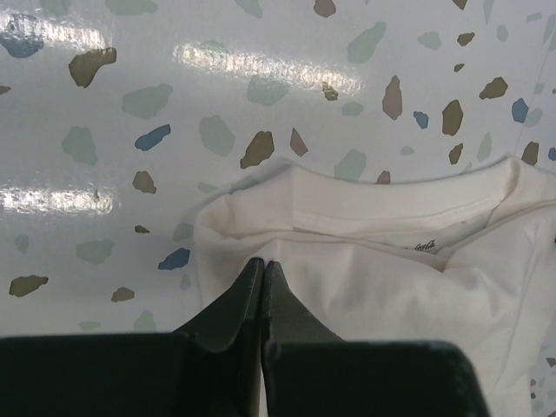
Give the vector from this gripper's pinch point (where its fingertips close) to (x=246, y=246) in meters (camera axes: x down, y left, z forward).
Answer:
(-0.008, 0.010, 0.013)

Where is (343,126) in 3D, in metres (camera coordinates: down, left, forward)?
(-0.042, -0.030, 0.167)

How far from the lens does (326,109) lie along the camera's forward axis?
16.1 centimetres

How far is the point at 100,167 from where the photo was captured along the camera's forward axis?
0.139 metres

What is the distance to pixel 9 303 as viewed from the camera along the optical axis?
144mm

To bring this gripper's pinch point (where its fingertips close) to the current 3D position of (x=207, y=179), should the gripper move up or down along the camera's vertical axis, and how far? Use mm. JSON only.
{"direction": "up", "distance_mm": 39}

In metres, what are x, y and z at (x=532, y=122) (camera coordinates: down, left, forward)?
(-0.054, -0.151, 0.204)

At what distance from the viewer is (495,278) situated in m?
0.184

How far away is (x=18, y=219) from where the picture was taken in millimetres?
136

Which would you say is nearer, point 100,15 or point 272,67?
point 100,15

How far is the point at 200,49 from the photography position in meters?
0.137

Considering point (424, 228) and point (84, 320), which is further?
point (424, 228)

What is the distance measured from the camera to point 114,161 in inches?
5.51

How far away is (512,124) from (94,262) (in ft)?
0.785

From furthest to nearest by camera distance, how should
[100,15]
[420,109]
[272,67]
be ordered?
[420,109]
[272,67]
[100,15]

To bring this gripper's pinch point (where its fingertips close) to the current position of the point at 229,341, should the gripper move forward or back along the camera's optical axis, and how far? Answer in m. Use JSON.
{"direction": "back", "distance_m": 0.083}

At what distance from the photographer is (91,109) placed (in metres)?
0.132

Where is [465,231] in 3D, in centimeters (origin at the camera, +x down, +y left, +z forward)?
(1.3, -11.3, 21.0)

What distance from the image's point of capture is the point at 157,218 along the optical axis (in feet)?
0.501

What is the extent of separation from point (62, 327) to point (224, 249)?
0.272 ft

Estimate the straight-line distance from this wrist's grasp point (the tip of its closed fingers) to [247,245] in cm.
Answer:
1.8

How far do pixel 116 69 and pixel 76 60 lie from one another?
0.014 meters

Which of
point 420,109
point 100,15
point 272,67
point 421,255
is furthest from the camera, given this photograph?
point 421,255

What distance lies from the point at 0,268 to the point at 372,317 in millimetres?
165

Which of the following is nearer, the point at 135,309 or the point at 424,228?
the point at 135,309

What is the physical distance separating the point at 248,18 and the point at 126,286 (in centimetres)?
13.0
